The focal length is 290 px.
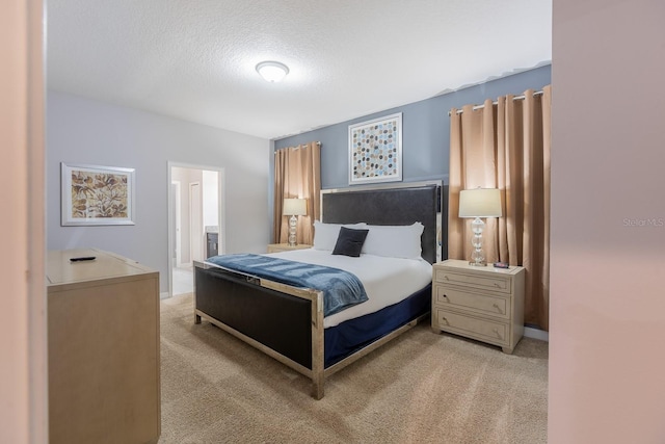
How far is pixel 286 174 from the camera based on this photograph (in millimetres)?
5234

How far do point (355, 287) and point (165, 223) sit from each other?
10.7 feet

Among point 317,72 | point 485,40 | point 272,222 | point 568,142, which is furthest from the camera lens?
point 272,222

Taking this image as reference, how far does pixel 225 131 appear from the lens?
4852 millimetres

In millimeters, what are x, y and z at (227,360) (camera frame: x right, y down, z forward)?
(-851, 1115, 2361)

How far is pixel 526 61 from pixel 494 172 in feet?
3.31

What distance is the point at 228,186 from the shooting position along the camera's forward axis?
194 inches

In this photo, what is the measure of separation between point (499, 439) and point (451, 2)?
104 inches

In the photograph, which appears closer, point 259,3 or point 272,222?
point 259,3

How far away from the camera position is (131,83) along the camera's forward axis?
10.3 feet

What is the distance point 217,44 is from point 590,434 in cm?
305

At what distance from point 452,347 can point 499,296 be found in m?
0.60

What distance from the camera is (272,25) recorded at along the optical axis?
2.18 metres

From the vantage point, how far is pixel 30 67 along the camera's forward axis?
33cm

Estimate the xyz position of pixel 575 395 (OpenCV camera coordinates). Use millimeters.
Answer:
(649, 464, 783)

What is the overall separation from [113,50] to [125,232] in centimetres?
223

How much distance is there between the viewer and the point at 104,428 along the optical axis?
1.26 meters

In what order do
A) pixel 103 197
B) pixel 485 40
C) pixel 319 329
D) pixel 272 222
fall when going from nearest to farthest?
pixel 319 329 → pixel 485 40 → pixel 103 197 → pixel 272 222

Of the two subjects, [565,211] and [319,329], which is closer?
[565,211]

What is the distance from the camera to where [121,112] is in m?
3.75

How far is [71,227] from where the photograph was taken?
3420mm

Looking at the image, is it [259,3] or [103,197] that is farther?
[103,197]

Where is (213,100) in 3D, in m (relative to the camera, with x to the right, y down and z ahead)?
(-1.45, -1.49, 3.58)
